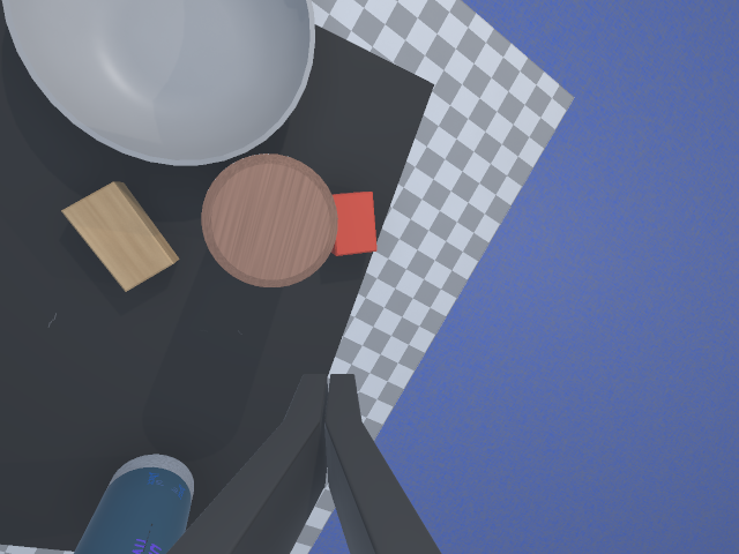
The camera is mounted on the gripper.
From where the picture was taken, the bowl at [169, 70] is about 0.26 m away.
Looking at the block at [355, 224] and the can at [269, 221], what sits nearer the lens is the can.
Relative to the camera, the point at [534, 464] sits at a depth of 1.58 m.
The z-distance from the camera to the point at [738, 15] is 1.42 m.
